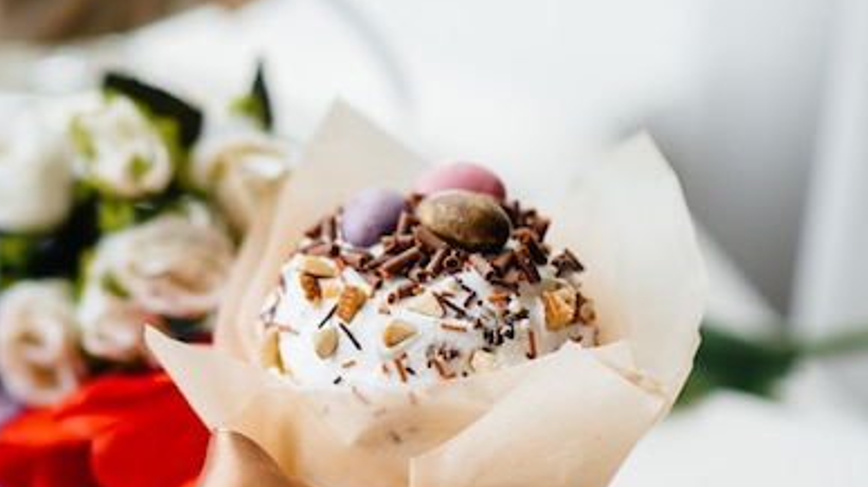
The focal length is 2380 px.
Operator: I'd like the distance from the camera to the paper cone wrapping. (in cm) Leave out the unit.
Robot: 57.7
Operator: Depth reading at the white flower bouquet? (in cm) Leave out the unit.
Robot: 68.6
Operator: Quick sanity check: the surface at (622, 169) more than 28 cm out from the camera?
Robot: yes
